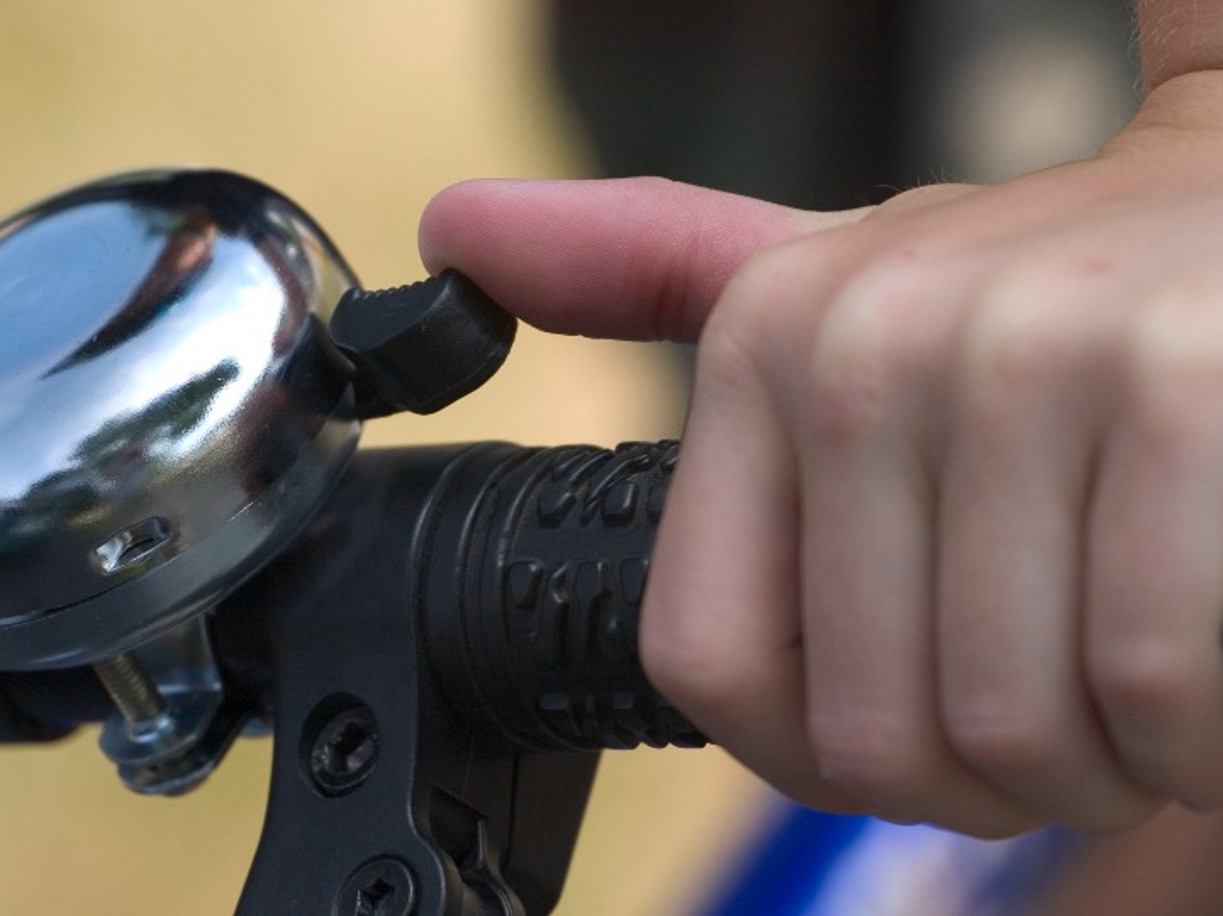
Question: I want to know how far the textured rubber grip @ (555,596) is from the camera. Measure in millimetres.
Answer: 305mm

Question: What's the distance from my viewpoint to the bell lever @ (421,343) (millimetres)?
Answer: 314mm

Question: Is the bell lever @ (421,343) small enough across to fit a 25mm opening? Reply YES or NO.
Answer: YES

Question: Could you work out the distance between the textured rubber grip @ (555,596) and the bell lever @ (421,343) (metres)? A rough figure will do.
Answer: 0.03m

